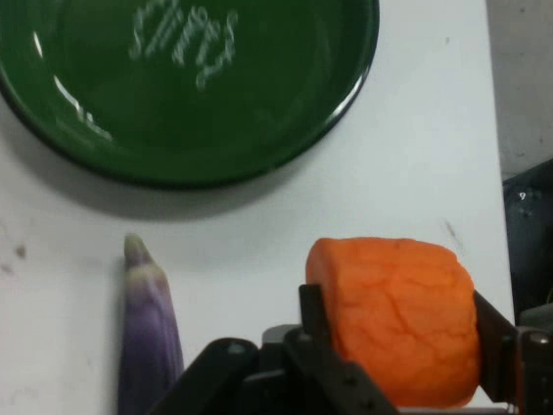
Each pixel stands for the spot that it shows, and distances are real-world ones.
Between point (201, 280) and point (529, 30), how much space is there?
3.280ft

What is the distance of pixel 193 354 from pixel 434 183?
17.1 cm

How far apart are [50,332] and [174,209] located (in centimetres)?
9.2

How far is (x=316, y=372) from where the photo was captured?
0.112m

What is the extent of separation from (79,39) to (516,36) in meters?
0.956

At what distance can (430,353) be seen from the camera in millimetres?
145

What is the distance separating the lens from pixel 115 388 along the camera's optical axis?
316 millimetres

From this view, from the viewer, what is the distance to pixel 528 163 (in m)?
1.044

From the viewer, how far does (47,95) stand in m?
0.334

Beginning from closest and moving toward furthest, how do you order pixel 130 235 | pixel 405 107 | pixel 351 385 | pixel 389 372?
pixel 351 385 → pixel 389 372 → pixel 130 235 → pixel 405 107

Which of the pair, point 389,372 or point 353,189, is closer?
point 389,372

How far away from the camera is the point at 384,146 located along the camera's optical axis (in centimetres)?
35.8

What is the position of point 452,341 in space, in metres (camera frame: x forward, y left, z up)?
(0.148, -0.044, -0.033)

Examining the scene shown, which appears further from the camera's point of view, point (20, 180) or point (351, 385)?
point (20, 180)

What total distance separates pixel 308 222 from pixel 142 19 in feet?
0.526

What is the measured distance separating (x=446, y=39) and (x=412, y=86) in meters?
0.041

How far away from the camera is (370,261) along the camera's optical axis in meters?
0.162

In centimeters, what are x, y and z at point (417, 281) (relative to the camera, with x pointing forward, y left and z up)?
(15.7, -3.7, -2.0)

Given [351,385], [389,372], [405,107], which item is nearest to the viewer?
[351,385]

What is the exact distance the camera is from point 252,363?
0.414 feet

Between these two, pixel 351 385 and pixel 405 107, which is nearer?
pixel 351 385

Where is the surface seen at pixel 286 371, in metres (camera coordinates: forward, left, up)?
(0.129, -0.002, -0.036)

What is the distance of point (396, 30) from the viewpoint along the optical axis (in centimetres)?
37.8
